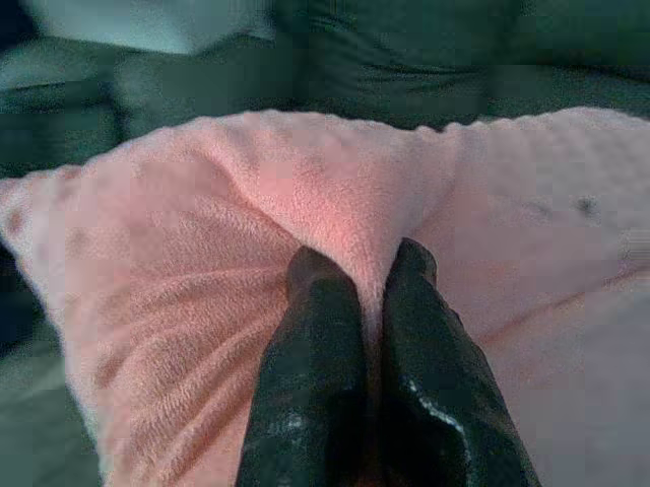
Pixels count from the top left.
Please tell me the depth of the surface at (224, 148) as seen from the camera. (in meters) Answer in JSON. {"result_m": 0.125}
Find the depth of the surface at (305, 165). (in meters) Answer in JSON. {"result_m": 0.103}
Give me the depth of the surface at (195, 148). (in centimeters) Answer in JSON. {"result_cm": 13.0}
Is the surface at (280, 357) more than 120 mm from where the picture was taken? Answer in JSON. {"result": false}
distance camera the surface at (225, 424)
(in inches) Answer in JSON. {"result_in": 3.2}
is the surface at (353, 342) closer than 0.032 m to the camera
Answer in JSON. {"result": false}
